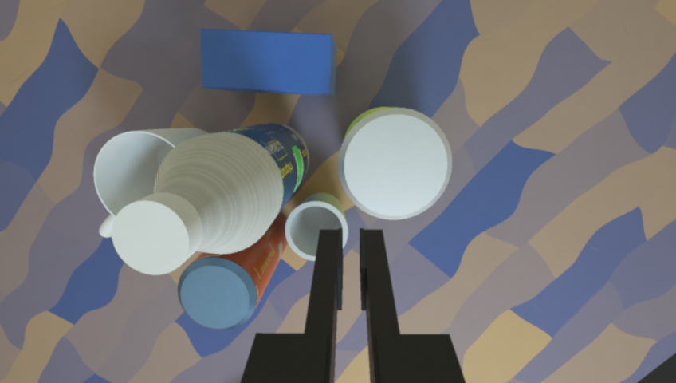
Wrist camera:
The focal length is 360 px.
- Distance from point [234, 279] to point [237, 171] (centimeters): 8cm
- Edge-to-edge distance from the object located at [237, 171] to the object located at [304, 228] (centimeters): 1cm
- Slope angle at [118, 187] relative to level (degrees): 89 degrees
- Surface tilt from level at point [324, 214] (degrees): 0 degrees
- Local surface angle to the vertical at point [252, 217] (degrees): 26 degrees
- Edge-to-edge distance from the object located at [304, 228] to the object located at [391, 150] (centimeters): 2cm
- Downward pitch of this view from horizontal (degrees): 76 degrees
